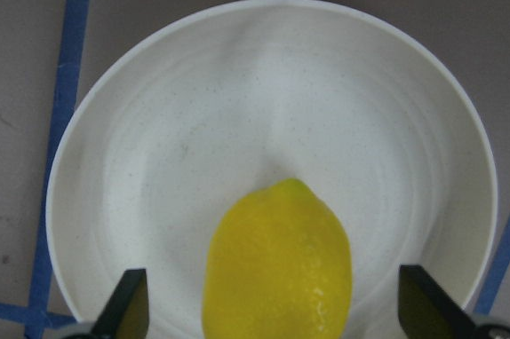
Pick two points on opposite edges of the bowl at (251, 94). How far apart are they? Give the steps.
Actual size ≈ 18.6 cm
Opposite edges: (51, 169), (494, 169)
Apparent size = 494 − 51 = 443 px
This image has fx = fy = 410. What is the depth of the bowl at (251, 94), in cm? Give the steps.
Distance from the camera = focal length × actual size / apparent size = 410 × 18.6 / 443 = 17.2 cm
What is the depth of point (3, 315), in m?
0.215
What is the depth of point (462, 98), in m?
0.170
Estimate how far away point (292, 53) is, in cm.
18.1
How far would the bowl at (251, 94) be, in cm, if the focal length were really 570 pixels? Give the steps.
Distance from the camera = focal length × actual size / apparent size = 570 × 18.6 / 443 = 23.9 cm
